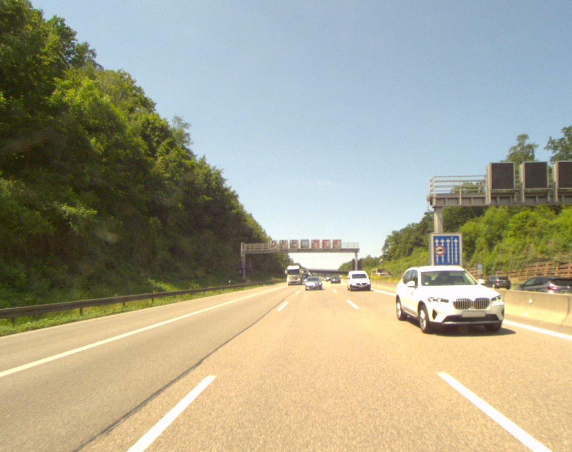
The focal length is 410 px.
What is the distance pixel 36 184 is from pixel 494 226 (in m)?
64.0

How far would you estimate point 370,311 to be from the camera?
54.7 feet

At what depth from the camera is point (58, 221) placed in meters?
27.3

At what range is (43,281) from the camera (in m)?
23.3

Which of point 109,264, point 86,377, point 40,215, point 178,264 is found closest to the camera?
point 86,377

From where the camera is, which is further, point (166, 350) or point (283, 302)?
point (283, 302)

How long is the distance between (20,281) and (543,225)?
5756 cm

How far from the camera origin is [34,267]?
26400 mm

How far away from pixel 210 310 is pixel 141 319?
4004mm

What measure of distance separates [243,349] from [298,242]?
64553 mm

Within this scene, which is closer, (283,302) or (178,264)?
(283,302)

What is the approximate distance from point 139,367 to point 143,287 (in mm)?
27555

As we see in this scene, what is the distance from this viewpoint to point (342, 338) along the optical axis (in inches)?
404

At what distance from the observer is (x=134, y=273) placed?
115 ft

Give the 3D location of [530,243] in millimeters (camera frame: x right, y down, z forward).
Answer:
(34527, 2519, 55983)

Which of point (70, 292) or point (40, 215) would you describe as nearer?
point (70, 292)

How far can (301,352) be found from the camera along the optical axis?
8.53 metres

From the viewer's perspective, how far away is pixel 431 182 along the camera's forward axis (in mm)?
24540

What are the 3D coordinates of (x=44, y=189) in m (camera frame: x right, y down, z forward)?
(-16.18, -2.21, 29.46)

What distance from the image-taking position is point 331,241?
73.8m

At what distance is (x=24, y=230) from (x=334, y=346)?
22.7 metres

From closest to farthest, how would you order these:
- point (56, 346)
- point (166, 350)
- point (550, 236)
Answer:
point (166, 350), point (56, 346), point (550, 236)

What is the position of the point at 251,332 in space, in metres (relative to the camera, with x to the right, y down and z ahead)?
(-1.01, 3.17, 11.98)
